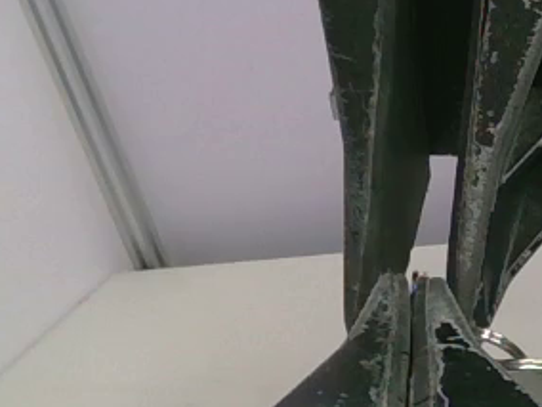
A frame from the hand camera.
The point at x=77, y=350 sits 86.1 cm from the camera.
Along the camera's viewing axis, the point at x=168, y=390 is 73.2 cm out.
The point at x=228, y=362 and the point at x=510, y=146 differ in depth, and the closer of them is the point at x=510, y=146.
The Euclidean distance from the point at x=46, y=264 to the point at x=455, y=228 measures 82.6 cm.
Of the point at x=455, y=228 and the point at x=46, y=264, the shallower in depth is the point at x=455, y=228.
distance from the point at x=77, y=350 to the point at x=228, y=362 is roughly 19.3 cm
